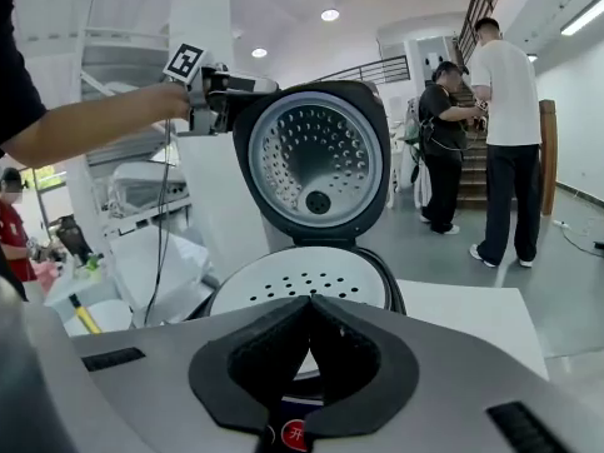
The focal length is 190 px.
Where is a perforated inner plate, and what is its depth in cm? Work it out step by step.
Location: (314, 149)
Edges: (315, 91), (315, 227)
Size in pixels = 227 - 91 = 136 px
True size: about 23.3 cm
Depth = focal length * true size / size in pixels = 190 * 23.3 / 136 = 32.6 cm
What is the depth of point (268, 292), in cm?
28.9
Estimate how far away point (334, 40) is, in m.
5.24
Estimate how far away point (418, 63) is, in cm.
167.5
